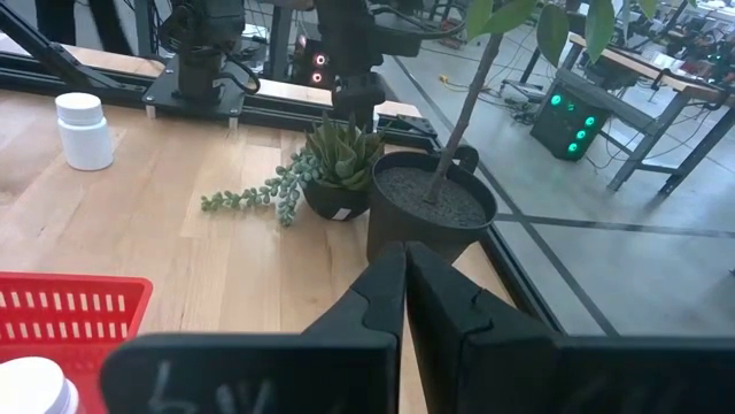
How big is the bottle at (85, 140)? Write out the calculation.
Physical size ≈ 7.6 cm
Endpoints: (76, 94), (92, 169)
Size in the image = √((92 − 76)² + (169 − 94)²) = 77 px
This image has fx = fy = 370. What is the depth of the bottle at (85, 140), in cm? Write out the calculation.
Distance = focal length × physical size ÷ size in the image = 370 × 7.6 ÷ 77 = 36.5 cm
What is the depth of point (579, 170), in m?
3.176
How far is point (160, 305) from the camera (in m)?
0.292
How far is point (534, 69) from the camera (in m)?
4.383
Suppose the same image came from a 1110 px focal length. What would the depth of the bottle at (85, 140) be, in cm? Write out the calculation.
Distance = focal length × physical size ÷ size in the image = 1110 × 7.6 ÷ 77 = 109.6 cm
